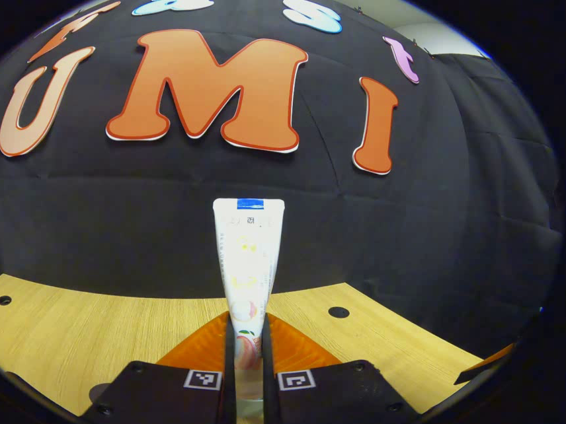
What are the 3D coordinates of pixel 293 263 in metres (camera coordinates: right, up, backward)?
(0.032, -0.152, -0.543)

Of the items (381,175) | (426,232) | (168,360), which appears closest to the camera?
(168,360)

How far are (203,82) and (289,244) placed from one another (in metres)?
0.453

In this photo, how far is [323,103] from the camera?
1.405 ft

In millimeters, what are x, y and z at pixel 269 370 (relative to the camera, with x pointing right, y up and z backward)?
(-2, -79, -69)

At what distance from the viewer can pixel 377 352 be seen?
331 millimetres

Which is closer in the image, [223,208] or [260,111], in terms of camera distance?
[223,208]

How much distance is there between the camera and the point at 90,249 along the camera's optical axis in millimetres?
310

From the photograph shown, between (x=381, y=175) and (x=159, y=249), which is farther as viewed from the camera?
(x=381, y=175)

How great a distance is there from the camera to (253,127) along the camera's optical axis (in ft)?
1.240

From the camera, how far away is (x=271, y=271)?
111 mm

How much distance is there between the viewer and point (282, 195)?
1.520 feet

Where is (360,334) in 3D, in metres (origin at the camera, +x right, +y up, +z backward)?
(0.199, -0.321, -0.400)

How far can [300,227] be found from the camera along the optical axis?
1.679ft

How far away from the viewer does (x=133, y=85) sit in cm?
25.3

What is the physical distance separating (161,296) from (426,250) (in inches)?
38.23

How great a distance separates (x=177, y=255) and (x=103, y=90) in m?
0.439

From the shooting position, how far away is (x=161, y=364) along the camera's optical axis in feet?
0.195

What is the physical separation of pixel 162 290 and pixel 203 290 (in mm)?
102

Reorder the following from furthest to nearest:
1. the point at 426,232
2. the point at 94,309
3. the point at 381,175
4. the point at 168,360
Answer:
the point at 426,232
the point at 381,175
the point at 94,309
the point at 168,360

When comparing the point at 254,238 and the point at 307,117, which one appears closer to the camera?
the point at 254,238

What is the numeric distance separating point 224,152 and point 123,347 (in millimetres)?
482

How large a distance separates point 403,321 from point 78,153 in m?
0.897
